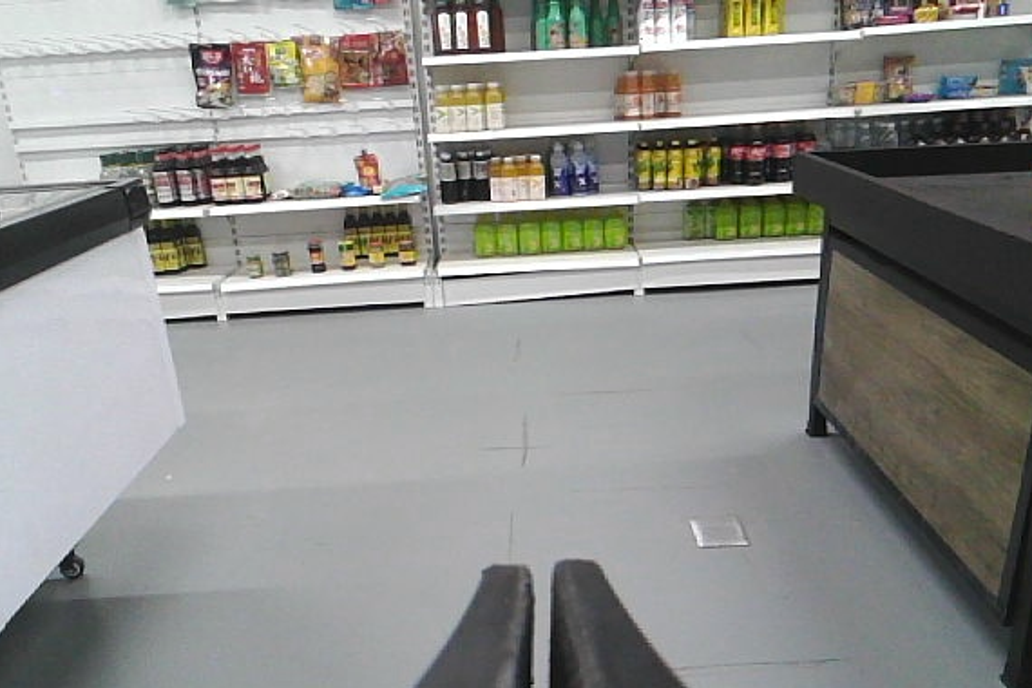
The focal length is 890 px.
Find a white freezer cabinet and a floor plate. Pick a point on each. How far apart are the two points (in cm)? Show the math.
White freezer cabinet: pixel (46, 417), depth ≈ 138.7 cm
Floor plate: pixel (719, 531), depth ≈ 202.3 cm
Gap in the image plane ≈ 119.6 cm
Depth gap = 202.3 − 138.7 = 63.6 cm
Straight-line distance = √(gap in the image plane² + depth gap²) = √(119.6² + 63.6²) = 135.5 cm
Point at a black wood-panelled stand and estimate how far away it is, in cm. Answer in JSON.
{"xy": [918, 399], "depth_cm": 176.2}
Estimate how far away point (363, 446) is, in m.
2.58
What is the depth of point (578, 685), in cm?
8.9
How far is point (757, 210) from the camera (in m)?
4.01
